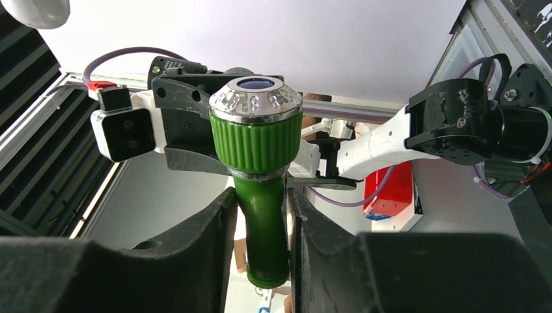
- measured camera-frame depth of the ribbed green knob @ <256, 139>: 0.11 m
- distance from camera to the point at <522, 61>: 0.36 m
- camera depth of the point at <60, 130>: 2.46 m
